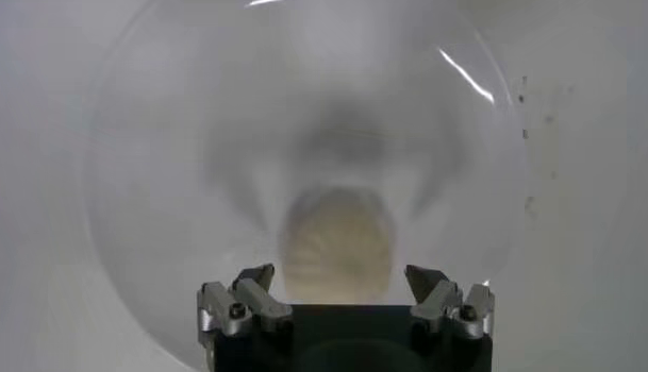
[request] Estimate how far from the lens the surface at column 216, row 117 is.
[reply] 25.3 centimeters
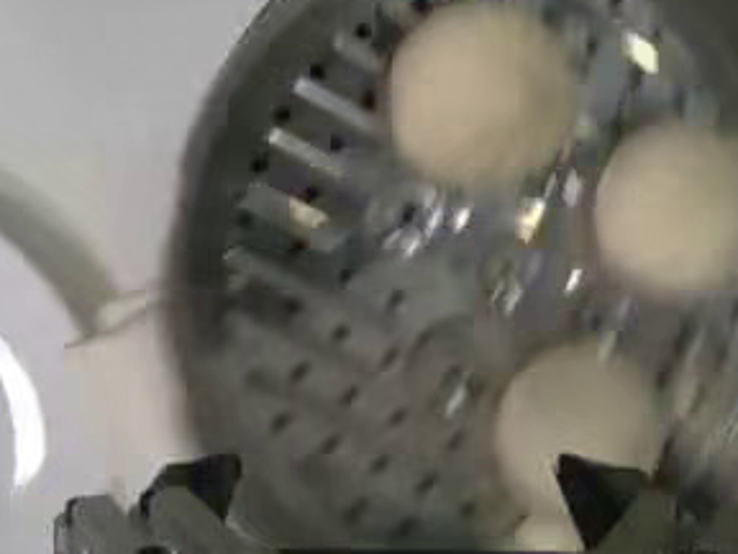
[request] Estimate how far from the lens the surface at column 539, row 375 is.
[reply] 36.2 centimeters
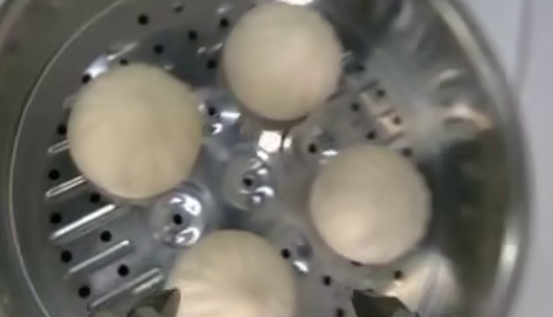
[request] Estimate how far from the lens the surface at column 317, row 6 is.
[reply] 32.5 centimeters
